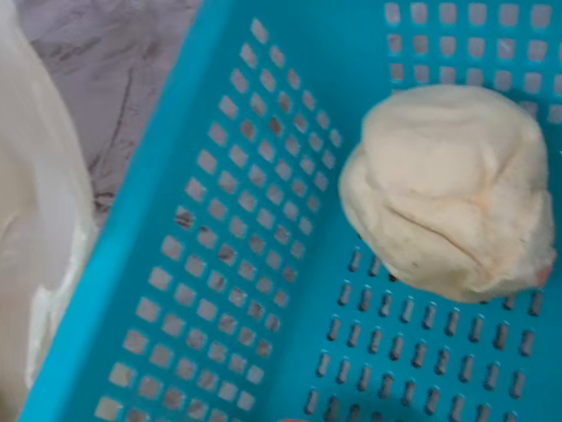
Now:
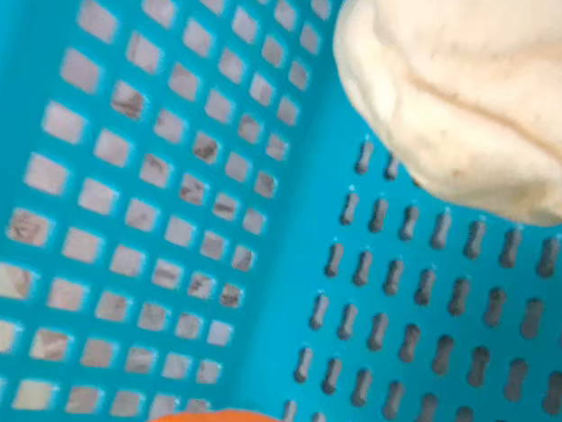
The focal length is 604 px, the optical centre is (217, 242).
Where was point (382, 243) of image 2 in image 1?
[367, 319]
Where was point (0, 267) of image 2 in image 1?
[143, 299]
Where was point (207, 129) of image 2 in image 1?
[258, 232]
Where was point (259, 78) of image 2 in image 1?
[289, 203]
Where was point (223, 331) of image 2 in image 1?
[257, 373]
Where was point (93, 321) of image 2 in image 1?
[184, 347]
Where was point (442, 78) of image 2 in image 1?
[405, 208]
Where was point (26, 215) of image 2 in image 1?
[159, 270]
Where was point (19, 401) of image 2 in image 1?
[141, 390]
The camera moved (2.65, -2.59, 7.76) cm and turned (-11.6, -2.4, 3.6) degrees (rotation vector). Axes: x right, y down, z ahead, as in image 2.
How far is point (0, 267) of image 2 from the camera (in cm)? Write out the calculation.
Same point in image 1: (143, 299)
Lens distortion: small
Corrected for the turn = (143, 299) rotated by (11.6, 2.4, -3.6) degrees = (168, 180)
Parallax in x = 168 − 0 = 168 px
Pixels from centre = 168 − 217 = -49 px
Depth = (focal length × move right − pixels from centre × move ahead) / parallax = (604 × 2.65 − (-49) × 7.76) / 168 = (1600.6 − (-380.24)) / 168 = 1980.84 / 168 = 11.8 cm
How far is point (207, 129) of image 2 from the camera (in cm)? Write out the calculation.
Same point in image 1: (258, 232)
Lens distortion: small, but non-square pixels can throw off triangulation
Depth by eye ≈ 15.2 cm
